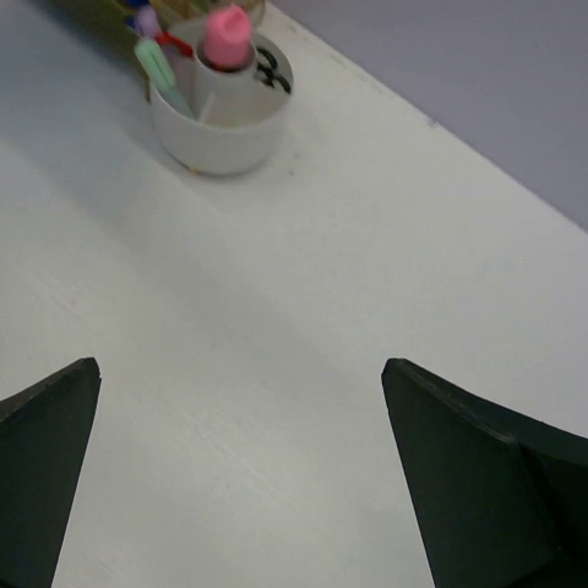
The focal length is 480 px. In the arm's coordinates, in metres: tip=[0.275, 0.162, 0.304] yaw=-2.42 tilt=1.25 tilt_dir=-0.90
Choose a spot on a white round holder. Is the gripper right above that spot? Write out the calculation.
White round holder: pixel (222, 116)
Spot straight below the gripper: (192, 460)
Error right in the image ≈ 0.016 m
Error up in the image ≈ 0.324 m
Image right, in the arm's axes = (cos(yaw), sin(yaw)) = (cos(-2.42), sin(-2.42)) = (-0.751, -0.661)
Image up, in the arm's axes = (-sin(yaw), cos(yaw)) = (0.661, -0.751)
Move = error right × image right + error up × image up = 0.016 × (-0.751, -0.661) + 0.324 × (0.661, -0.751) = (0.202, -0.254) m
Target = tip + move = (0.275, 0.162) + (0.202, -0.254) = (0.477, -0.092) m
Length of the move = √(0.202² + (-0.254)²) = 0.325 m
Lined up (within 0.02 m)? 0.325 ≥ 0.02, so no
